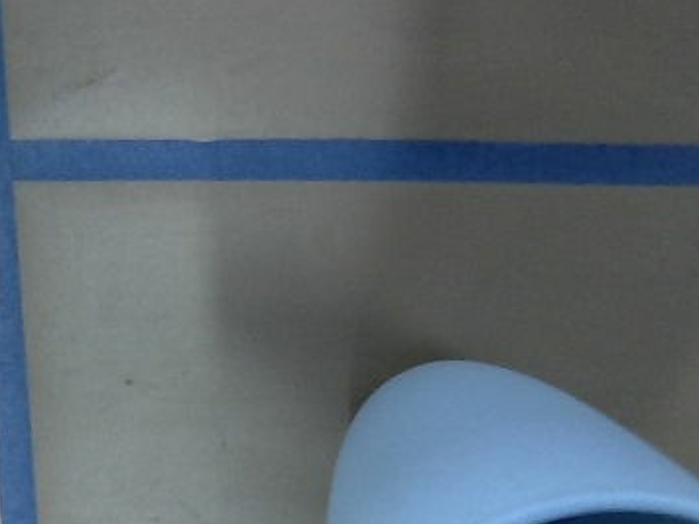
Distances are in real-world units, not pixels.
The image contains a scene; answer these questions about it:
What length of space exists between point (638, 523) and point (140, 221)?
0.443 feet

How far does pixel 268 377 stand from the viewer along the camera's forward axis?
237 millimetres

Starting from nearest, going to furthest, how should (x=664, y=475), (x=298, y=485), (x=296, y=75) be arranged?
(x=664, y=475) → (x=296, y=75) → (x=298, y=485)

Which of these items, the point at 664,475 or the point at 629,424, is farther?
the point at 629,424

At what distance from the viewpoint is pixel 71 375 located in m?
0.234

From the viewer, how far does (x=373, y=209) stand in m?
0.230

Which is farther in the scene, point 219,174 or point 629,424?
point 629,424

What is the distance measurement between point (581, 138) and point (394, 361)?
0.072 m

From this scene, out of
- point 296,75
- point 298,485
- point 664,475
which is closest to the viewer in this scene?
point 664,475

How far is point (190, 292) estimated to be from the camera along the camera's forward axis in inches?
9.10

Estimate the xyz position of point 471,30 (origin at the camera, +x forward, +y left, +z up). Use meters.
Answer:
(0.223, -0.028, 0.054)

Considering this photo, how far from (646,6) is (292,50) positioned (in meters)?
0.084

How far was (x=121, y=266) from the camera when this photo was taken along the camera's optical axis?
0.229 metres

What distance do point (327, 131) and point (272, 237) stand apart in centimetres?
2.9

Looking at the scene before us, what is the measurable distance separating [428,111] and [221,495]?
115 millimetres

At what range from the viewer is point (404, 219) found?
0.758 feet

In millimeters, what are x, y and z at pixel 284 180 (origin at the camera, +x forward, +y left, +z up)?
(227, 16, 20)

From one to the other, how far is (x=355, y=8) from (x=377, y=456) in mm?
104

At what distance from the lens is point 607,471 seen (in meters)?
0.141

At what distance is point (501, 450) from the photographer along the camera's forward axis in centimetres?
15.6

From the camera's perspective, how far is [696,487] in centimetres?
14.4

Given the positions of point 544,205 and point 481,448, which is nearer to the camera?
point 481,448

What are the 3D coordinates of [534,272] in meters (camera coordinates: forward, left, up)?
(0.236, -0.047, -0.003)
